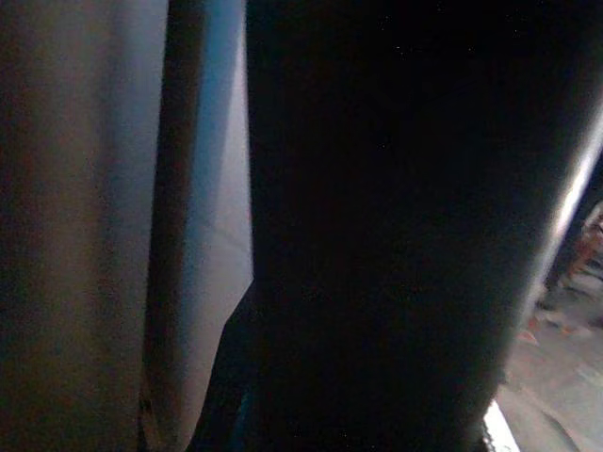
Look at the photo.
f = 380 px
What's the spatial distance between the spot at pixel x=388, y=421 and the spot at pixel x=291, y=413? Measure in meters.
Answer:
Around 0.016 meters.
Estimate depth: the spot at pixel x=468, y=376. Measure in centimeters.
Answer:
Around 5.8 centimeters.
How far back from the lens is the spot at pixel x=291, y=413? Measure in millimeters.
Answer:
Around 61 millimeters.
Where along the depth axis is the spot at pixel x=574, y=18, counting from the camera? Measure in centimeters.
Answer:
Around 4.5 centimeters.
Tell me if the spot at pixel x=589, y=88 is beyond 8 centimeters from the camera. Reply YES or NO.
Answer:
NO.
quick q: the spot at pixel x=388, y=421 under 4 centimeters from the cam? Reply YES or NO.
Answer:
NO.
